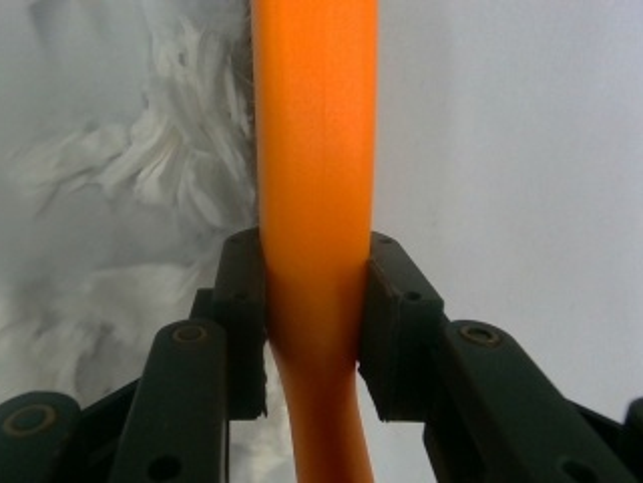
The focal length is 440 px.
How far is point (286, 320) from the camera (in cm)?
9.2
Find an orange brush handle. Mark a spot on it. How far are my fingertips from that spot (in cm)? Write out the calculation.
Where the fingertips would meet: at (303, 266), depth ≈ 11.2 cm
Orange brush handle: at (314, 35), depth ≈ 7.7 cm
Forward = object depth - fingertip depth = 7.7 - 11.2 = -3.5 cm
Right of the fingertips ≈ -0.1 cm
Down from the fingertips ≈ -4.3 cm
Total distance = √(forward² + right² + down²) = √((-3.5)² + (-0.1)² + (-4.3)²) = 5.5 cm
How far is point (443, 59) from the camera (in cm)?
15.4
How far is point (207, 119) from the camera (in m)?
0.151
